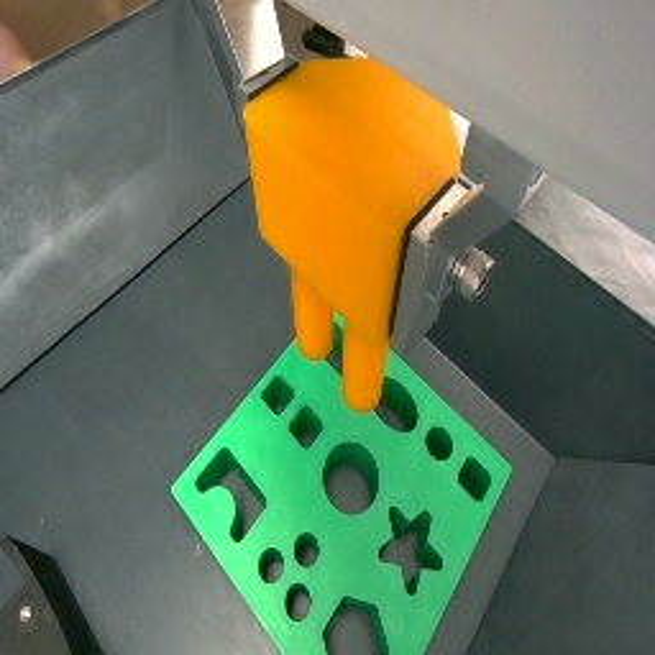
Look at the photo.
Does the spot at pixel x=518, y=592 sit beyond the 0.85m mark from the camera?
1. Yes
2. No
2
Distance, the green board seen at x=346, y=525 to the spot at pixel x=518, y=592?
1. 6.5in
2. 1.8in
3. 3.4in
1
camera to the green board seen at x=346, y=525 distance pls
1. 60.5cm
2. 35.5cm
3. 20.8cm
2
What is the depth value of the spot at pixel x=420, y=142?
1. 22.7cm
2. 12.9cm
2
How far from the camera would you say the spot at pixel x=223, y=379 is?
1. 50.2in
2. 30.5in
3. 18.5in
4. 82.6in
3
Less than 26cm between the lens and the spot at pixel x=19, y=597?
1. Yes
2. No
2
